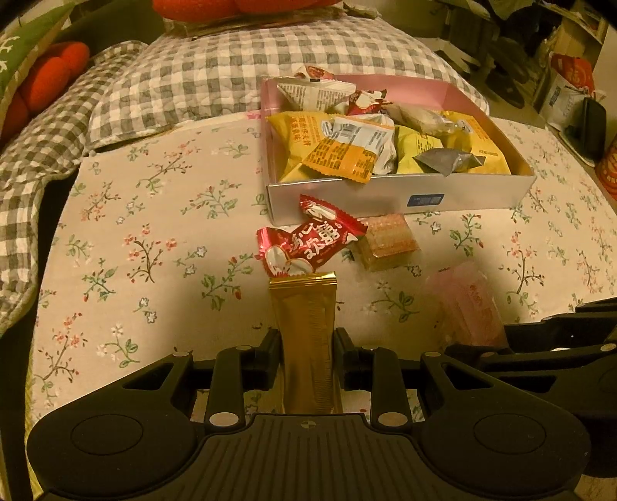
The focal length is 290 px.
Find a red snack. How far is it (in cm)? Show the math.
Location: (296, 253)
Endpoints: (264, 265), (339, 209)
Apparent size = √((339 − 264)² + (265 − 209)²) = 94 px
Physical size ≈ 6.6 cm
Distance from the camera = focal length × physical size / apparent size = 290 × 6.6 / 94 = 20.4 cm
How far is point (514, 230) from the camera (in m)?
0.23
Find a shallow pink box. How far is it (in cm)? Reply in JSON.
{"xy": [399, 194], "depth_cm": 21.0}
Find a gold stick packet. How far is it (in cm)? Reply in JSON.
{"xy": [303, 301], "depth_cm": 15.5}
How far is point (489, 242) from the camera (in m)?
0.22
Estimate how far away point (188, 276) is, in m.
0.20
